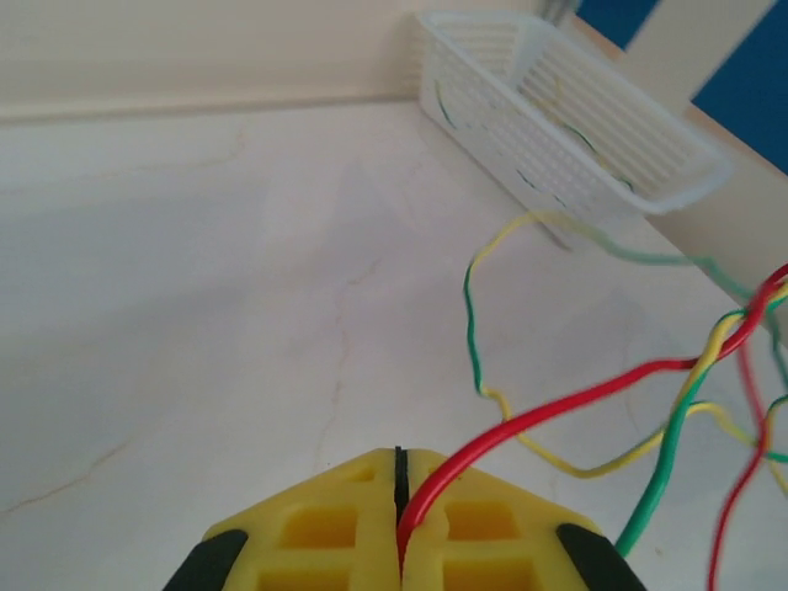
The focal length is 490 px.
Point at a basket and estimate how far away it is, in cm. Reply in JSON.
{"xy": [624, 171], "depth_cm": 63.9}
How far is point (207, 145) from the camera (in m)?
0.436
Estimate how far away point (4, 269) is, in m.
0.301
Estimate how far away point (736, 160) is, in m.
0.582
